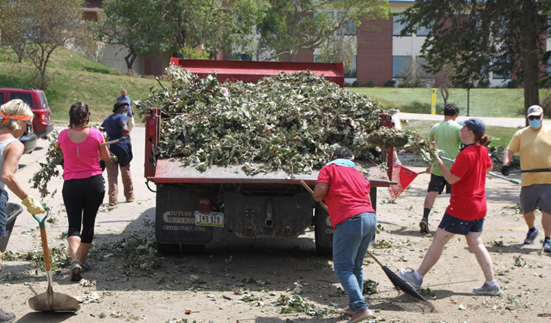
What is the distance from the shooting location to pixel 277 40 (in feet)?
145

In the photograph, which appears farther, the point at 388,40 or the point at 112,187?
the point at 388,40

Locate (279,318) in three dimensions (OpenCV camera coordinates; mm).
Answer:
(31, 1302, 4352)

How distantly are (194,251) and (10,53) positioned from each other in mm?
24670

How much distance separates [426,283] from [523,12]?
13201 millimetres

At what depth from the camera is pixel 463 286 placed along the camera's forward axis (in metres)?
5.36

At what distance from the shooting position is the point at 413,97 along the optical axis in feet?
136

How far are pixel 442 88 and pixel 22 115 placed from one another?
34863mm

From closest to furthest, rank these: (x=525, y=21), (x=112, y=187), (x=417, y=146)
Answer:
1. (x=417, y=146)
2. (x=112, y=187)
3. (x=525, y=21)

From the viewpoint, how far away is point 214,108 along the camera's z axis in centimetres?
618

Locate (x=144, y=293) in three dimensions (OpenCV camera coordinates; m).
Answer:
(-1.22, 1.23, 4.89)

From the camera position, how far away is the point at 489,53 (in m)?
17.9

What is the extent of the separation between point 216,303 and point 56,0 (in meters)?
25.0

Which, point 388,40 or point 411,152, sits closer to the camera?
point 411,152

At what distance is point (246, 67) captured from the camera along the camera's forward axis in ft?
29.0

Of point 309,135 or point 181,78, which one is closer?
point 309,135

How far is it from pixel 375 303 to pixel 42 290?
3089 mm

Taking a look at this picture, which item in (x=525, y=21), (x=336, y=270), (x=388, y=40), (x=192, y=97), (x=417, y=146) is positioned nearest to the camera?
(x=336, y=270)

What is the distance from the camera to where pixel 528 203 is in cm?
668

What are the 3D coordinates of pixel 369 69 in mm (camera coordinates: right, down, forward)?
(9293, -9089, 52000)

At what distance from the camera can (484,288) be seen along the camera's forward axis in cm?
507

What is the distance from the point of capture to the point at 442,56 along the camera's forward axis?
1831 cm

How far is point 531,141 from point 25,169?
1072 centimetres
